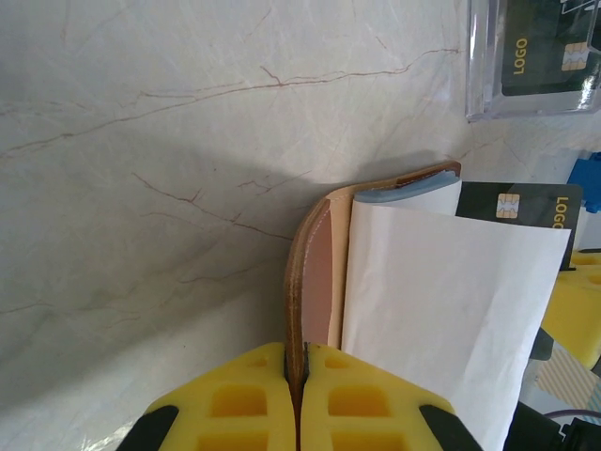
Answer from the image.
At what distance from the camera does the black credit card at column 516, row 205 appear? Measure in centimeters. about 16.1 centimeters
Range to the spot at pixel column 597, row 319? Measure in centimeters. about 14.2 centimeters
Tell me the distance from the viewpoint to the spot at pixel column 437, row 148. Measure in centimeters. about 16.8 centimeters
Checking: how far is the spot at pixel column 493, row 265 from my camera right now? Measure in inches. about 4.7 inches
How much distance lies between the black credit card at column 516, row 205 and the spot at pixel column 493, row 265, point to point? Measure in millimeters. about 58 millimeters
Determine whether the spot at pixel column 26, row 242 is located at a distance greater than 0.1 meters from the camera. nope
